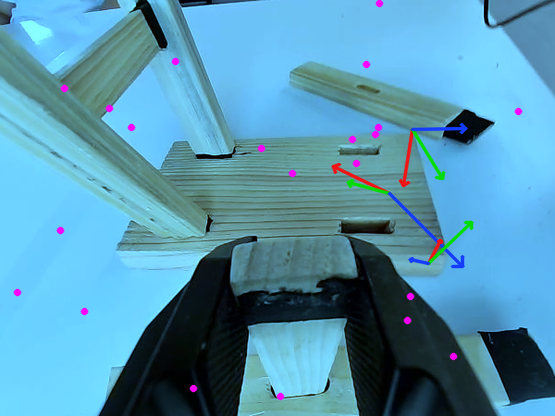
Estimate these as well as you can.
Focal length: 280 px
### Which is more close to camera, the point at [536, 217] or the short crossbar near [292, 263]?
The short crossbar near [292, 263].

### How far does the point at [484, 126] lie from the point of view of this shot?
276 millimeters.

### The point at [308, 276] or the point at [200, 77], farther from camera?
The point at [200, 77].

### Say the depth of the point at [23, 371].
188 millimeters.

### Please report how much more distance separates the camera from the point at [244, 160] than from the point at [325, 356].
176 millimeters.

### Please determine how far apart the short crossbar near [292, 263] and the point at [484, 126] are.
303 millimeters.

